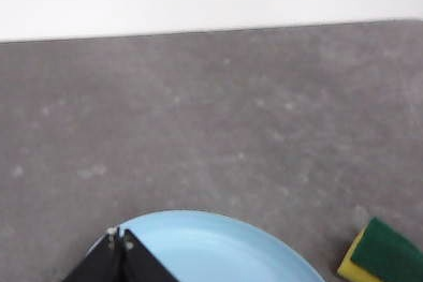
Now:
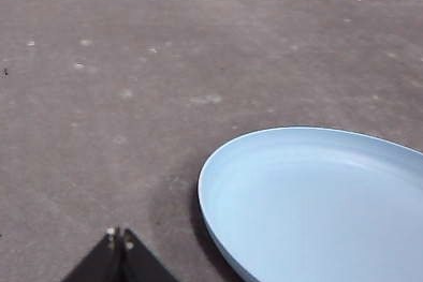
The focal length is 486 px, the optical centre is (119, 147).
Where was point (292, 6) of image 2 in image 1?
[179, 47]
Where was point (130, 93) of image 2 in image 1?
[21, 170]
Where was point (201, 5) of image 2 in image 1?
[95, 50]
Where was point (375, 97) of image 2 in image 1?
[240, 155]
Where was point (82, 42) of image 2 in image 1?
out of view
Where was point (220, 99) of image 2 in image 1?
[105, 169]
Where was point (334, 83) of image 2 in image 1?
[207, 141]
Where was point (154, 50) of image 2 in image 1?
[46, 112]
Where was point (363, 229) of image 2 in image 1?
out of view
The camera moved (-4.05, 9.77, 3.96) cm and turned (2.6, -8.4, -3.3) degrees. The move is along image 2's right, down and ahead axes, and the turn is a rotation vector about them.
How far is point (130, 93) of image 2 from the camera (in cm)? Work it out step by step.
Match in image 1: (21, 170)
Lens distortion: small
With the camera's turn undone = (21, 170) rotated by (-2.6, 8.4, 3.3) degrees = (92, 188)
Shift in y = 188 - 93 = 95 px
Pixels from centre = 188 - 147 = 41 px
Depth = (focal length × move down - pixels from centre × move ahead) / shift = (486 × 9.77 - 41 × 3.96) / 95 = (4748.22 - 162.36) / 95 = 4585.86 / 95 = 48.3 cm
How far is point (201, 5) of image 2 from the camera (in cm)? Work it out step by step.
Match in image 1: (95, 50)
Lens distortion: small
With the camera's turn undone = (95, 50) rotated by (-2.6, 8.4, 3.3) degrees = (171, 73)
Shift in y = 73 - 5 = 68 px
Pixels from centre = 73 - 147 = -74 px
Depth = (focal length × move down - pixels from centre × move ahead) / shift = (486 × 9.77 - (-74) × 3.96) / 68 = (4748.22 - (-293.04)) / 68 = 5041.26 / 68 = 74.1 cm
